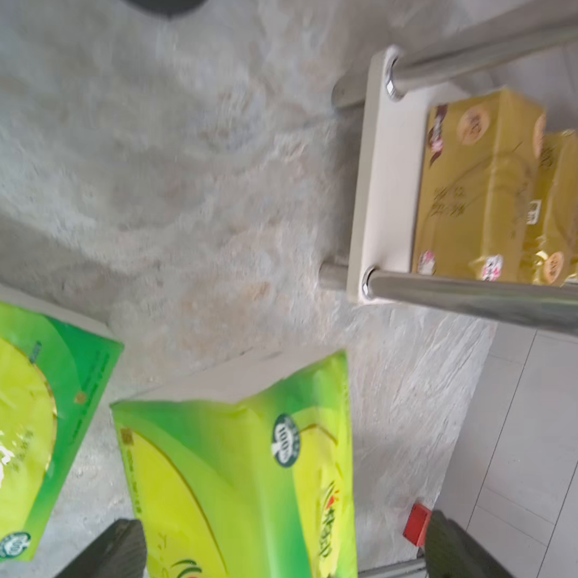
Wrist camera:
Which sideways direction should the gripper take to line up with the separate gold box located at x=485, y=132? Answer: right
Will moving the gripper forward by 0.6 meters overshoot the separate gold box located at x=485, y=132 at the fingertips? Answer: yes
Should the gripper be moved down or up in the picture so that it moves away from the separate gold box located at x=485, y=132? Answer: down
